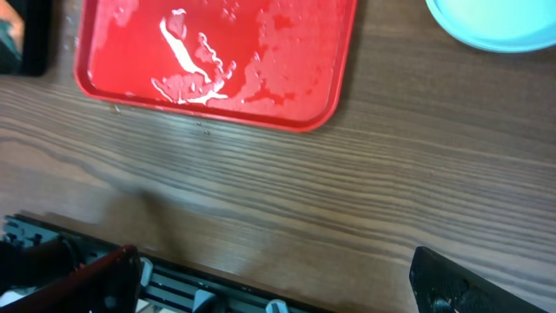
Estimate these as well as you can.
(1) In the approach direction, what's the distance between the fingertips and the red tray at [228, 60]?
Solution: About 333 mm.
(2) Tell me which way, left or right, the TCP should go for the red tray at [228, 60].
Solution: Left, as far as I can tell.
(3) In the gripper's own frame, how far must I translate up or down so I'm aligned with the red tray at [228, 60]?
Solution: Go 29 mm up.
